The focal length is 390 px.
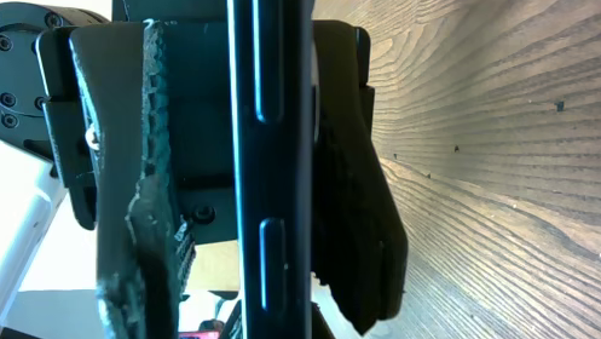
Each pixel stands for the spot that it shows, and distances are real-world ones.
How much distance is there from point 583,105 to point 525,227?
0.068 m

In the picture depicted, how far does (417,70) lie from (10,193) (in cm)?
29.6

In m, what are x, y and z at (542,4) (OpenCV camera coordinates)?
(0.126, -0.086, 0.208)

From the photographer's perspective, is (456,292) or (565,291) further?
(456,292)

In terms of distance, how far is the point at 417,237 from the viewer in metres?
0.325

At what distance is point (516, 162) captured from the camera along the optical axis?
22.0 centimetres

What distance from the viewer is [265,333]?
5.6 centimetres

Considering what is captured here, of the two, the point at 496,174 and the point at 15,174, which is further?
the point at 496,174

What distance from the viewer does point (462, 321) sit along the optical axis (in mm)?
261

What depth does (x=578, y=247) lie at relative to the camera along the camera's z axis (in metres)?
0.180

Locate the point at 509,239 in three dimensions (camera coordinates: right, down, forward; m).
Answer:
(0.118, 0.039, 0.223)

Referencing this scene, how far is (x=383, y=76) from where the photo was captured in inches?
15.90

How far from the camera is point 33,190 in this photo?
0.180m

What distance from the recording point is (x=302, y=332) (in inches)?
2.27

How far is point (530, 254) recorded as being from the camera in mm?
208

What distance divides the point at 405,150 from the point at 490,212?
0.121m

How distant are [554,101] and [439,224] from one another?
124 millimetres

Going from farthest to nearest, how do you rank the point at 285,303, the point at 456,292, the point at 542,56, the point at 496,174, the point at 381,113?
the point at 381,113, the point at 456,292, the point at 496,174, the point at 542,56, the point at 285,303

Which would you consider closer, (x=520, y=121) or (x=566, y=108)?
(x=566, y=108)

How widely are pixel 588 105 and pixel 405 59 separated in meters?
0.194

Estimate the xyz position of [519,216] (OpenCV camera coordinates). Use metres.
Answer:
(0.120, 0.026, 0.216)

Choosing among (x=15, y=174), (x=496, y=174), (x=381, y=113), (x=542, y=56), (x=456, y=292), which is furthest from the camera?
(x=381, y=113)

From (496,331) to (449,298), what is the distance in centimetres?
4.9
